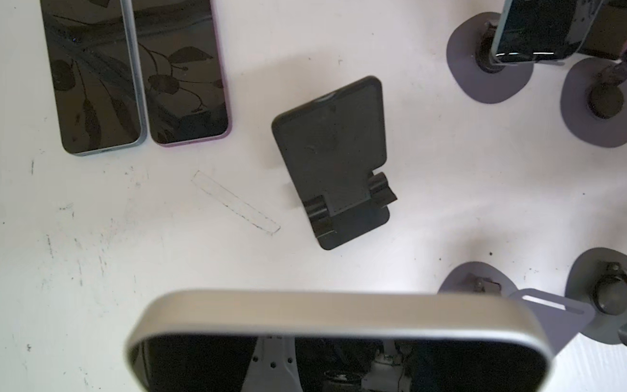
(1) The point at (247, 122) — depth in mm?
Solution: 312
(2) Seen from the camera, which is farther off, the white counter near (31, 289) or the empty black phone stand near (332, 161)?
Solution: white counter
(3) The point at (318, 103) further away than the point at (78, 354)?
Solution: no
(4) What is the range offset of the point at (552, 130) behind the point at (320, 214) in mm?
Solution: 51
